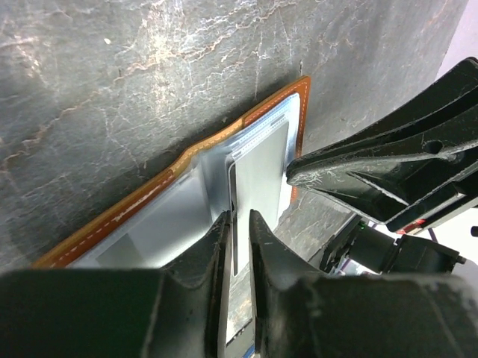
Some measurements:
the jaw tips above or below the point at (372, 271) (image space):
above
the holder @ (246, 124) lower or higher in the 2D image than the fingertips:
higher
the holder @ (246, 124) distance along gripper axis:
0.03 metres
